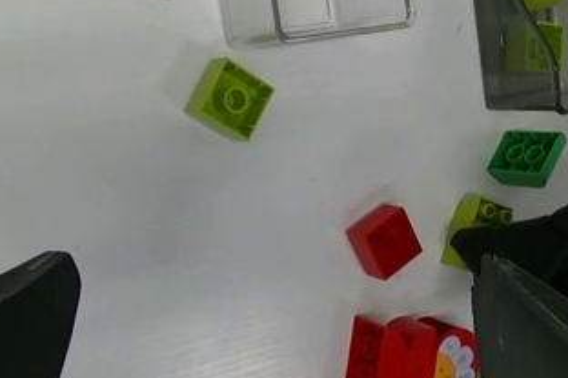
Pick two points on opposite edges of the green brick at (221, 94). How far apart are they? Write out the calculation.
Real size ≈ 3.6 cm
Edges: (198, 82), (261, 115)
Apparent size = √((261 − 198)² + (115 − 82)²) = 71 px
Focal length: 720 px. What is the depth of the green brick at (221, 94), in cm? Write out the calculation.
Distance = focal length × real size ÷ apparent size = 720 × 3.6 ÷ 71 = 36.5 cm
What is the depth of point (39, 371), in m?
0.131
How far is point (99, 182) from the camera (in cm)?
35.3
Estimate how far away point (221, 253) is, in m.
0.388
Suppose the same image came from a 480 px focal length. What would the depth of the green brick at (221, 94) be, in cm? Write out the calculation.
Distance = focal length × real size ÷ apparent size = 480 × 3.6 ÷ 71 = 24.3 cm
